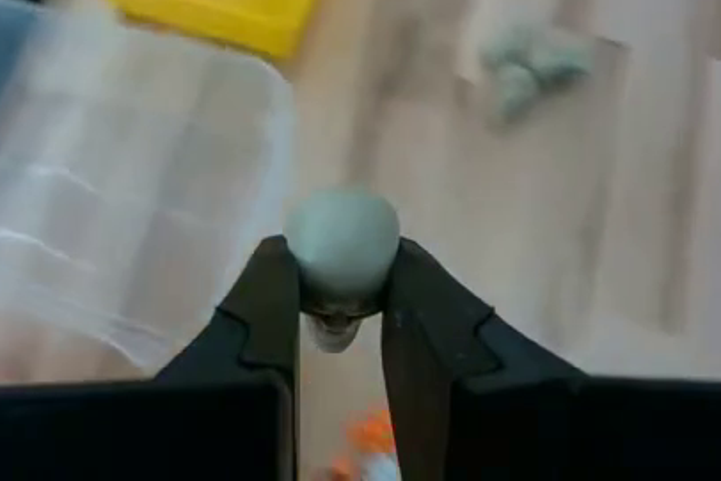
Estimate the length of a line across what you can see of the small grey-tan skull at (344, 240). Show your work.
Real size: about 2.4 cm
Edges: (332, 189), (363, 318)
Apparent size = sqrt((363 - 332)^2 + (318 - 189)^2) = 133 px
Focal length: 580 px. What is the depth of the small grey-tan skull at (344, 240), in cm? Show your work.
Depth = focal length * real size / apparent size = 580 * 2.4 / 133 = 10.5 cm
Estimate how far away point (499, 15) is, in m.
0.341
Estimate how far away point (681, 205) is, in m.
0.293
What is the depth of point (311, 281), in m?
0.099
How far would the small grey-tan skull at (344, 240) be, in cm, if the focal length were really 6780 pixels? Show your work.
Depth = focal length * real size / apparent size = 6780 * 2.4 / 133 = 122.3 cm
